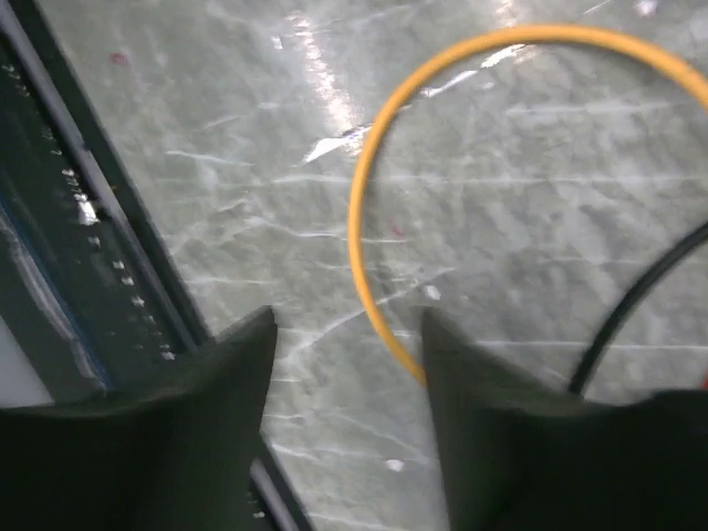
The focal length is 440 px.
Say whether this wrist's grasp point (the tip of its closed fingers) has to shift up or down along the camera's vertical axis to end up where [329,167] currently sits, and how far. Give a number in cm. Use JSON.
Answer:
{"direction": "up", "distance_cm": 6.5}

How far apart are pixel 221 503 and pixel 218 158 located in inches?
6.97

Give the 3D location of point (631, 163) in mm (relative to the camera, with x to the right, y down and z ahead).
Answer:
(110, -41, 176)

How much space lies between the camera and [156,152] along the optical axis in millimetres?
237

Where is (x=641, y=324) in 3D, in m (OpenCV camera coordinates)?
(0.124, 0.027, 0.191)

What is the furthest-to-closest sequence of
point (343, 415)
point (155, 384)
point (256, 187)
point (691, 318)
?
1. point (343, 415)
2. point (256, 187)
3. point (691, 318)
4. point (155, 384)

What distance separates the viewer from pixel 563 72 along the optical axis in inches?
6.89

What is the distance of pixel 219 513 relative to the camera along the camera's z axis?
94 mm

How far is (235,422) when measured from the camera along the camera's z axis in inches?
4.06

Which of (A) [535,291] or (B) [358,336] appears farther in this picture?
(B) [358,336]

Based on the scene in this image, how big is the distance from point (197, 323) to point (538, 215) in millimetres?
198

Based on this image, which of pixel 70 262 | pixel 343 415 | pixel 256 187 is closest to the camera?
pixel 256 187

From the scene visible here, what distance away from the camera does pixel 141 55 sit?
225 mm

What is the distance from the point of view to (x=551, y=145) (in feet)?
0.60

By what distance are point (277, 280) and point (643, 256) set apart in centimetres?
17.5

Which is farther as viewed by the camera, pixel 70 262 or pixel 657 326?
pixel 70 262

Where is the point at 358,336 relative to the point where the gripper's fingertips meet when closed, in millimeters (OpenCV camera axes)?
(4, 21, 82)

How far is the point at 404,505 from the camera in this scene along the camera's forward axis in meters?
0.25

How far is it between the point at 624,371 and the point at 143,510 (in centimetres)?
20.3

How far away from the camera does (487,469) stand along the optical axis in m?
0.07

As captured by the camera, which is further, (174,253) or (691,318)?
(174,253)

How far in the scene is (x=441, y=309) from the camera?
0.21 metres

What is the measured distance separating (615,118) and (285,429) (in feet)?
0.77

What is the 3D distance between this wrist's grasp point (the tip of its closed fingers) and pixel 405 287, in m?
0.07

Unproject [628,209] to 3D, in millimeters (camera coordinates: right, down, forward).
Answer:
(112, -22, 181)

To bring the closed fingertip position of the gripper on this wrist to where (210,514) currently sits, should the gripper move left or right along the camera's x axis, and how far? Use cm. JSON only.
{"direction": "left", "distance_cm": 2.6}

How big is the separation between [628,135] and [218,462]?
0.611ft
